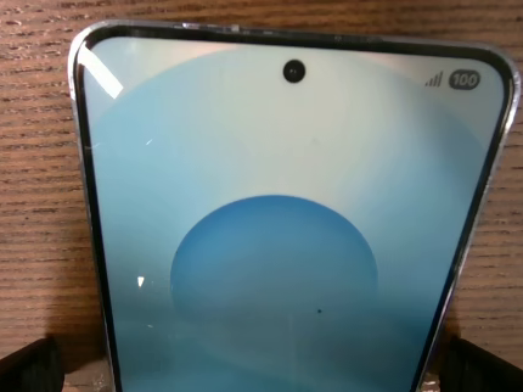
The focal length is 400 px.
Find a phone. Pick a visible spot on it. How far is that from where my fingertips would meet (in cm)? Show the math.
Where the fingertips would meet: at (252, 360), depth ≈ 9.5 cm
Phone: at (288, 150), depth ≈ 6.9 cm
Ahead = object depth - fingertip depth = 6.9 - 9.5 = -2.6 cm
Right of the fingertips ≈ 0.7 cm
Down from the fingertips ≈ -4.6 cm
Total distance = sqrt(ahead^2 + right^2 + down^2) = sqrt((-2.6)^2 + 0.7^2 + (-4.6)^2) = 5.3 cm
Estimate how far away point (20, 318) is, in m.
0.094
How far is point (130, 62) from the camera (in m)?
0.063
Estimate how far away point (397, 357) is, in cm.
9.1
